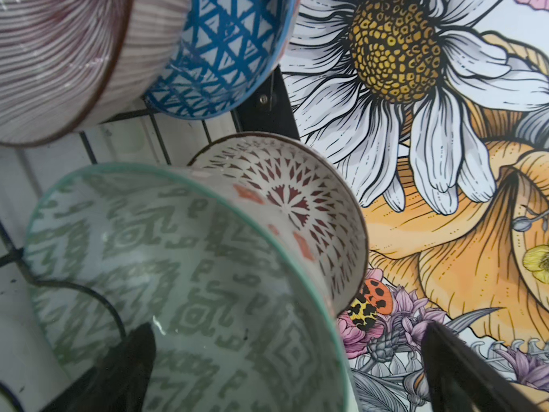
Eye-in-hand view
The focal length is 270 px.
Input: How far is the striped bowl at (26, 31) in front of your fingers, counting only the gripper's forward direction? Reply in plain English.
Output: About 5.5 cm.
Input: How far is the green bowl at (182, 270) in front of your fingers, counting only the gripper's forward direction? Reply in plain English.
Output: About 4.3 cm.
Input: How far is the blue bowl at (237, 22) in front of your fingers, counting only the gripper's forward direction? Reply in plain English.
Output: About 12.1 cm.
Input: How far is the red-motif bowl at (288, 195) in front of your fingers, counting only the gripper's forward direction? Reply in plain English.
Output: About 10.0 cm.
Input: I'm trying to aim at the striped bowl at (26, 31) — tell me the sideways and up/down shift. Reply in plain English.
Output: Needs 9.7 cm to the left and 8.9 cm up to point at the striped bowl at (26, 31).
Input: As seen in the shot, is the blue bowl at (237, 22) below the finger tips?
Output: No.
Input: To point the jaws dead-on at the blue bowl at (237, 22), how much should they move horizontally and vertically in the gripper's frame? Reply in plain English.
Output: Adjust 2.9 cm to the left and 9.5 cm up.
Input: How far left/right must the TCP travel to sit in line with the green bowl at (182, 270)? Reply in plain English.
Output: About 5.2 cm to the left.
